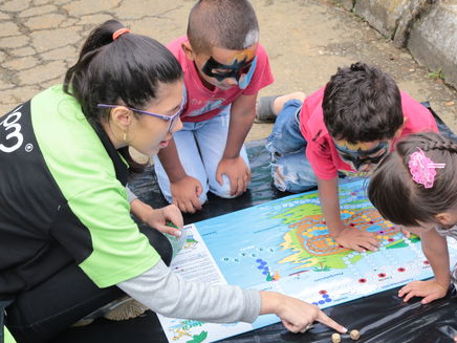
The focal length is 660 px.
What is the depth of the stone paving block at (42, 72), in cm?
346.3
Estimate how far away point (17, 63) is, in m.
3.561
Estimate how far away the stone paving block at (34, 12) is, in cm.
411.3
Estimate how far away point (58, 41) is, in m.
3.811
